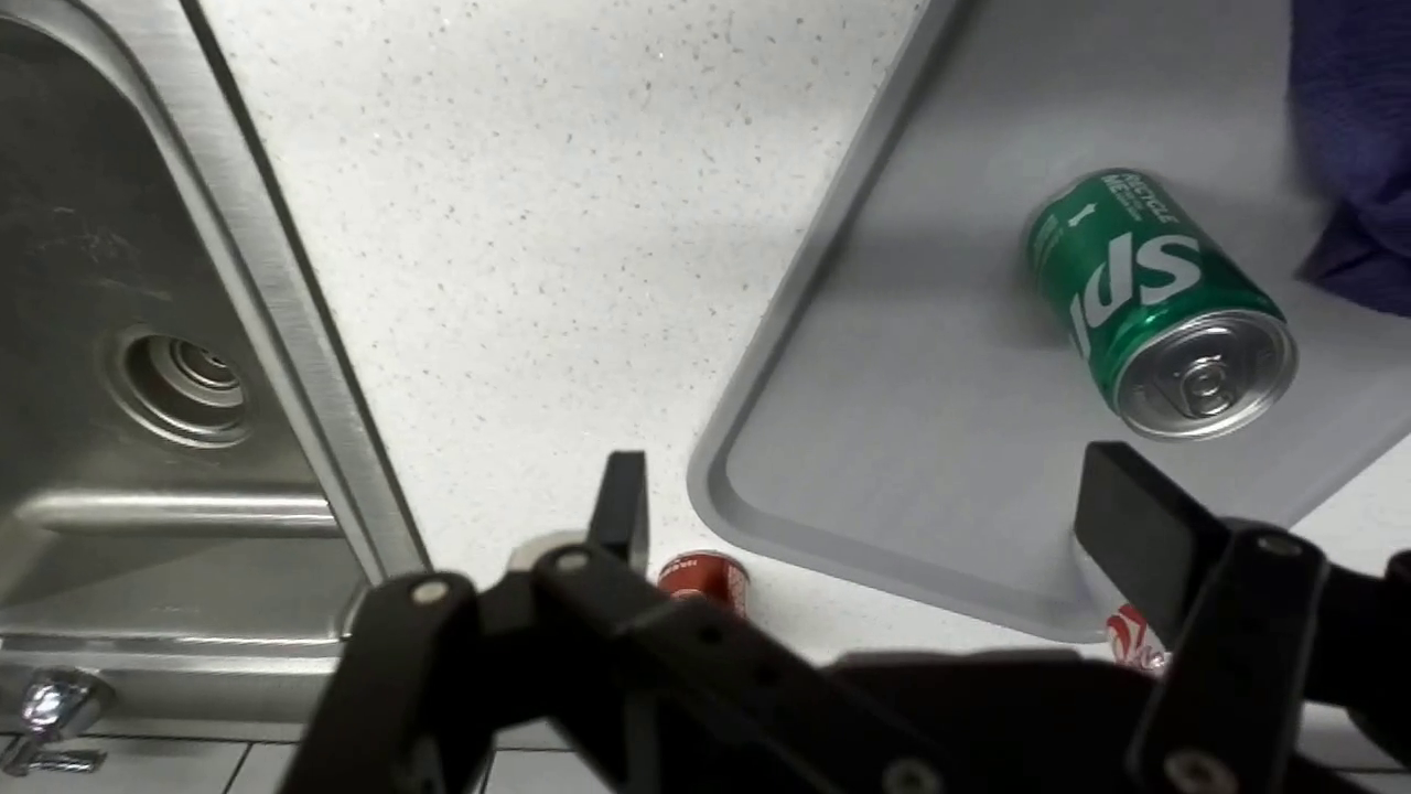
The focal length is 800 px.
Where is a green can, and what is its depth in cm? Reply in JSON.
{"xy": [1183, 340], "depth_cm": 25.0}
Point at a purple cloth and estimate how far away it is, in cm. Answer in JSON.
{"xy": [1349, 64], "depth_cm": 28.6}
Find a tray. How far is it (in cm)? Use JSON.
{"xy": [908, 417], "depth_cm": 40.7}
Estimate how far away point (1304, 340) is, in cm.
36.6
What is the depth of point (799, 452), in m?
0.426
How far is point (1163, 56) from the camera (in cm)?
29.6
